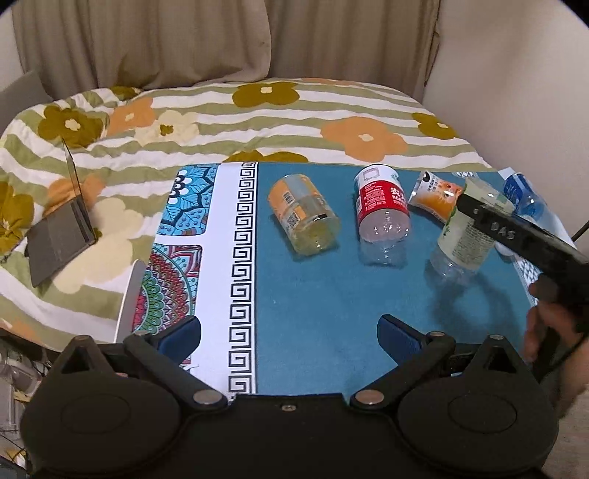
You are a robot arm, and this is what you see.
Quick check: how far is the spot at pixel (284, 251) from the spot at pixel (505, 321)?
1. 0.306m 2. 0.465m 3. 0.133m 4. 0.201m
1
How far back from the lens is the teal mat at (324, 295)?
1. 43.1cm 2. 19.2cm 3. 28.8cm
3
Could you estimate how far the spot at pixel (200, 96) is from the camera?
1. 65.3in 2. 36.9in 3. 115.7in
2
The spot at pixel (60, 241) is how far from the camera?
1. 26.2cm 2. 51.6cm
2
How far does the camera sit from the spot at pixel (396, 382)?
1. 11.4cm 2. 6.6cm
2
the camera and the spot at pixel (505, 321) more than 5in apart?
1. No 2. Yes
2
